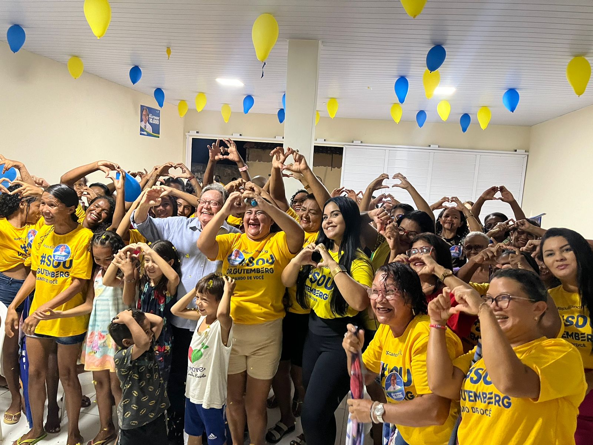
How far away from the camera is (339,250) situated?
2.01 meters

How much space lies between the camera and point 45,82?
542 cm

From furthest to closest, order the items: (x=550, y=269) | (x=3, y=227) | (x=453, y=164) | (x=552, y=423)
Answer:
(x=453, y=164) > (x=3, y=227) > (x=550, y=269) > (x=552, y=423)

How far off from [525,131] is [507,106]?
315 centimetres

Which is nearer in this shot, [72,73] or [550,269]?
[550,269]

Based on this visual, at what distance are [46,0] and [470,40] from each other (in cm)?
397

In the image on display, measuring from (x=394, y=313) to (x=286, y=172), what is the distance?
9.31 feet

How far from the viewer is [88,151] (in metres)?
6.23

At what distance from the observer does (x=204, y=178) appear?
364 centimetres

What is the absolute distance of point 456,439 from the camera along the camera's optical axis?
1286 mm

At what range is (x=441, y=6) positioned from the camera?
3.17 metres

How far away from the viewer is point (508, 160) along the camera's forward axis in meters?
7.99

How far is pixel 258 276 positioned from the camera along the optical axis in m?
2.08

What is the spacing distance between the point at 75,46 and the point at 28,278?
3762 mm

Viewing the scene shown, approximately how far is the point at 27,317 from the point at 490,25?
410 cm

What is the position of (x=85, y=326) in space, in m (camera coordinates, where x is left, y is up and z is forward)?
(1.20, -0.59, 2.26)

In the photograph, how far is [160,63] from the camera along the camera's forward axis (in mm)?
5449

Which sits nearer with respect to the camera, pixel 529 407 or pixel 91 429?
pixel 529 407

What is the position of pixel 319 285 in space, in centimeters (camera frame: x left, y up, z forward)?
(-12, -32, 201)

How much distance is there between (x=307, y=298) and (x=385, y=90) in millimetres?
4739

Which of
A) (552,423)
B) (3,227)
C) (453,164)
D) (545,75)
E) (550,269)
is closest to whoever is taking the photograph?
(552,423)

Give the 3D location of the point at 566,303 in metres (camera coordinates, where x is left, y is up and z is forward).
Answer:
(-1.17, -0.35, 1.72)

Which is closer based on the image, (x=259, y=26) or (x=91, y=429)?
(x=91, y=429)
